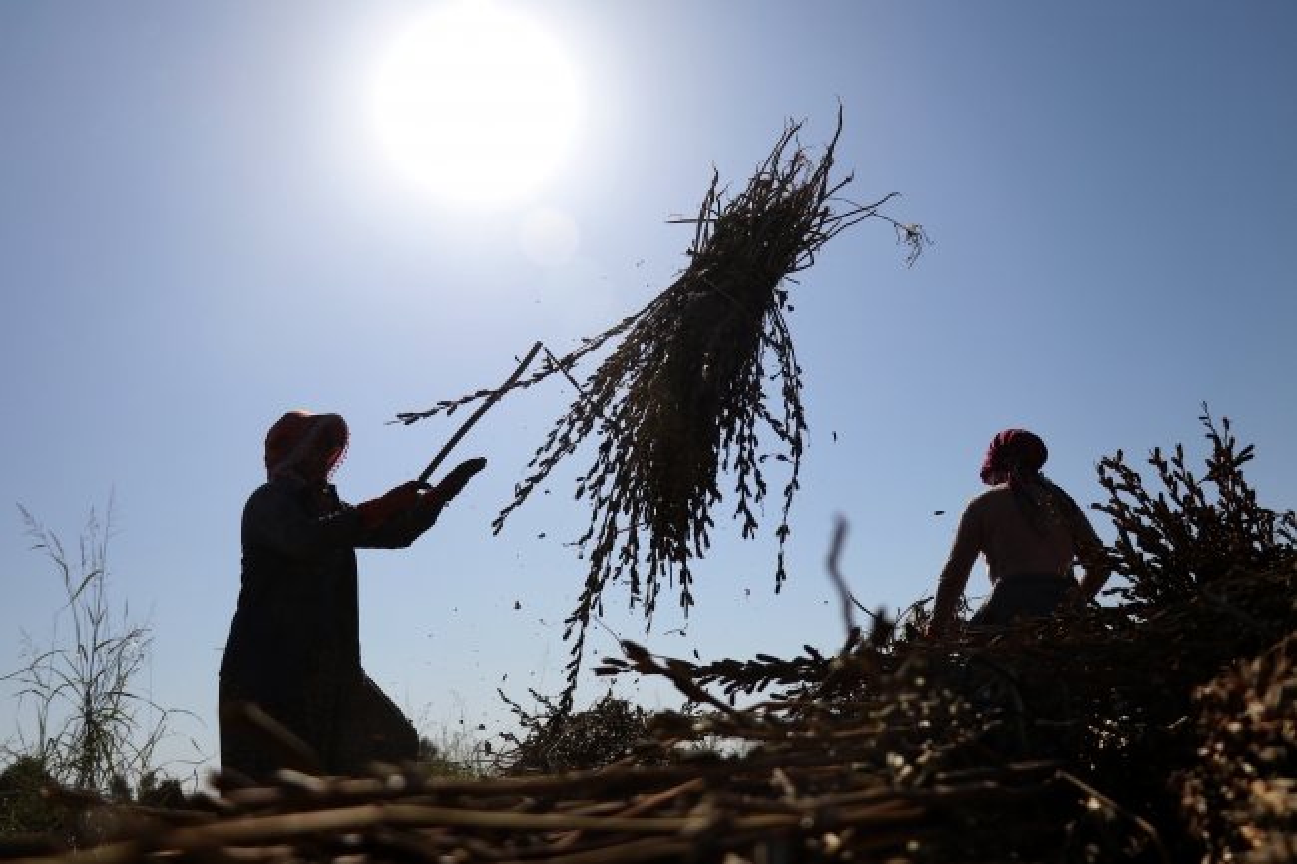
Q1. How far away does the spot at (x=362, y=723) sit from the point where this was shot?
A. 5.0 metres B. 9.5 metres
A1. A

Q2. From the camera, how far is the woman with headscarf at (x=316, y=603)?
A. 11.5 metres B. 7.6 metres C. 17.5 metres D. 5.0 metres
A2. D

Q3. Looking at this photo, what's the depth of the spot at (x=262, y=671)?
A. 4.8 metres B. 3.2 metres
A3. A

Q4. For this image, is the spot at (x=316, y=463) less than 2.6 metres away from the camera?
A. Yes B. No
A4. B

